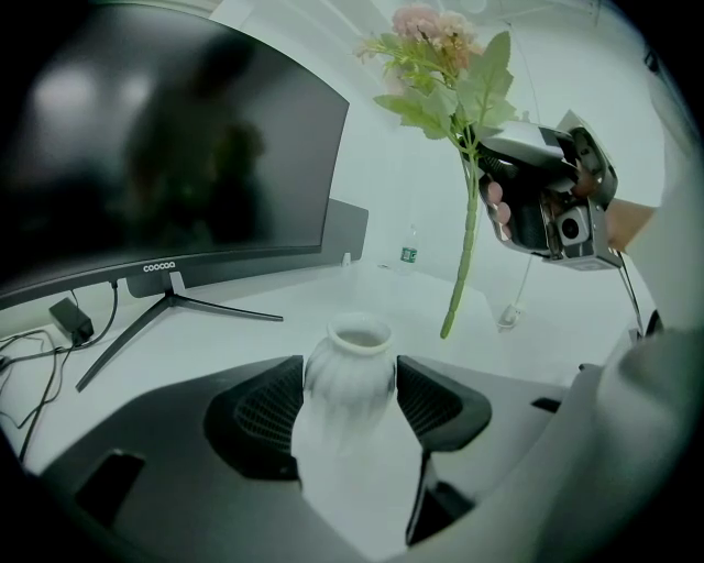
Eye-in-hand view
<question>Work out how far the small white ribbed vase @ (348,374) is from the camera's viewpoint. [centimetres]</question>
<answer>7.1 centimetres</answer>
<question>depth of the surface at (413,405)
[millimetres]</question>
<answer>71 millimetres</answer>
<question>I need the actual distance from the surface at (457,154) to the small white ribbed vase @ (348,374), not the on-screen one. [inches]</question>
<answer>43.1 inches</answer>
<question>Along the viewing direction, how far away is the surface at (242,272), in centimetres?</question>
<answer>36.8 centimetres</answer>
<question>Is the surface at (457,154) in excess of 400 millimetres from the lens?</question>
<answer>yep</answer>
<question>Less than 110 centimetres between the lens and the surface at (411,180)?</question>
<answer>yep</answer>
